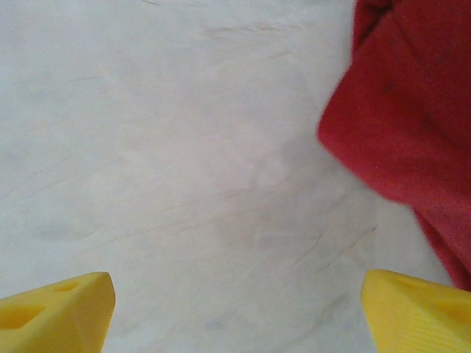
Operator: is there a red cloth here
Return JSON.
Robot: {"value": true}
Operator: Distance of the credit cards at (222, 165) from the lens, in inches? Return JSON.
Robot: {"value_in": null}
